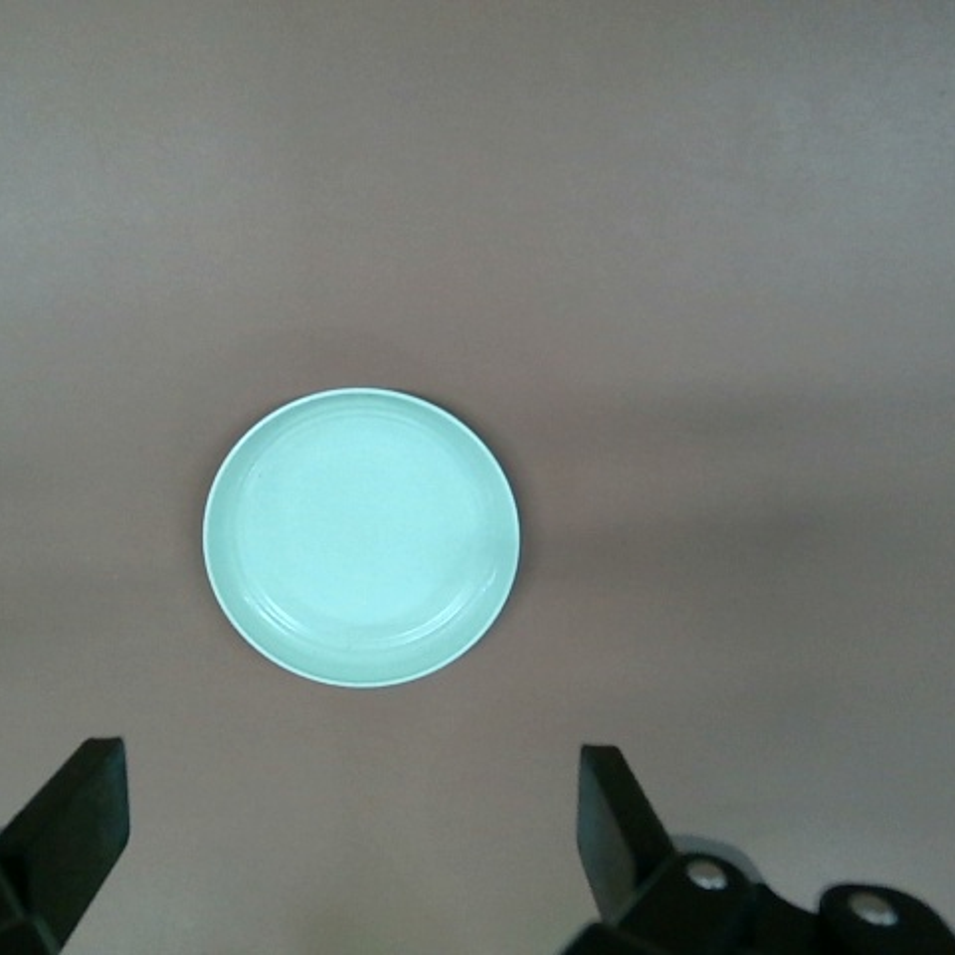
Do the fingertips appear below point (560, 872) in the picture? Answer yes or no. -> No.
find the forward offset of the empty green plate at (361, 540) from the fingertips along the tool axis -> Around 34.0 centimeters to go.
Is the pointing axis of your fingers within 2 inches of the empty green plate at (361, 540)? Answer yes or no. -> Yes.
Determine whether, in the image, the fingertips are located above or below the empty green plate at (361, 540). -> The fingertips appear below the empty green plate at (361, 540) in the image.
